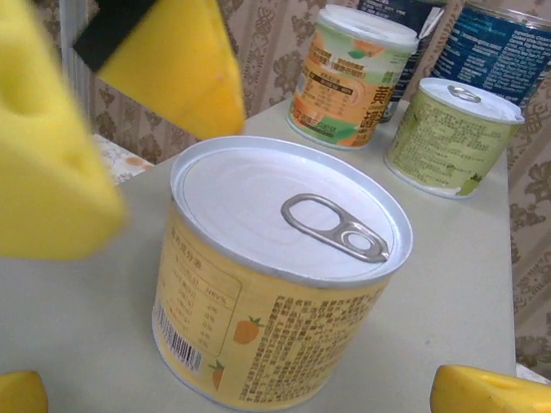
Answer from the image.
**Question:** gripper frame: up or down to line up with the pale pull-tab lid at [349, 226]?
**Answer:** up

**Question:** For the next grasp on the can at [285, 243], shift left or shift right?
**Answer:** right

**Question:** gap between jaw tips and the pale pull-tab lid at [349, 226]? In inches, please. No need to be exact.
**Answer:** about 2 in

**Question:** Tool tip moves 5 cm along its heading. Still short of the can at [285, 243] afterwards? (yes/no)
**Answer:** no

